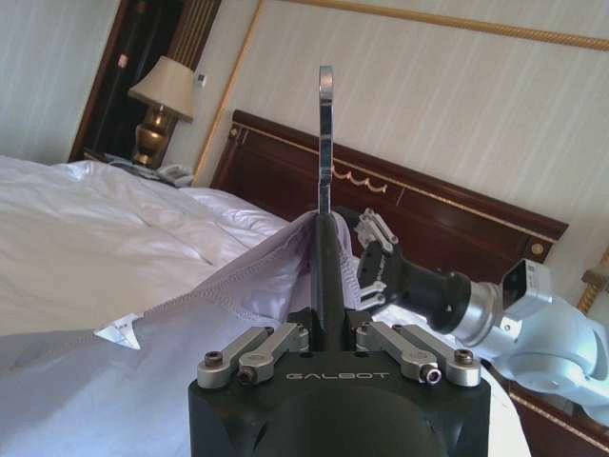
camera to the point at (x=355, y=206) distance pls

209 centimetres

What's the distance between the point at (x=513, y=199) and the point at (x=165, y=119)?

223 centimetres

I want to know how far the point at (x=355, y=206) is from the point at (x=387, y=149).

35 centimetres

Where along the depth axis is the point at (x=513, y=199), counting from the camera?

177 centimetres

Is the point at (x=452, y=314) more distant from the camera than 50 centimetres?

no

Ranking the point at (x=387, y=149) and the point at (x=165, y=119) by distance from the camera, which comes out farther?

the point at (x=165, y=119)

